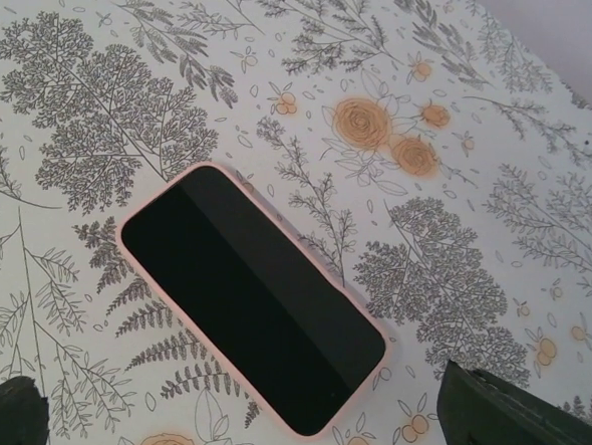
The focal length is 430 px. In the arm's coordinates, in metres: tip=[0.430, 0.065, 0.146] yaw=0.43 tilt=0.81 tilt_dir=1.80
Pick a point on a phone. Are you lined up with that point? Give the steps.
Phone: at (253, 295)
Going straight down, the gripper lands at: (202, 399)
Offset right in the picture: about 0.024 m
Offset up in the picture: about 0.052 m
Picture right, in the arm's axes = (cos(yaw), sin(yaw)) = (cos(0.43), sin(0.43)) = (0.909, 0.417)
Picture up, in the arm's axes = (-sin(yaw), cos(yaw)) = (-0.417, 0.909)
Move = offset right * picture right + offset up * picture up = 0.024 * (0.909, 0.417) + 0.052 * (-0.417, 0.909) = (0.000, 0.057) m
Target = tip + move = (0.430, 0.065) + (0.000, 0.057) = (0.430, 0.122) m
Length of the move = sqrt(0.000^2 + 0.057^2) = 0.057 m
Lined up (within 0.02 m)? 0.057 >= 0.02, so no
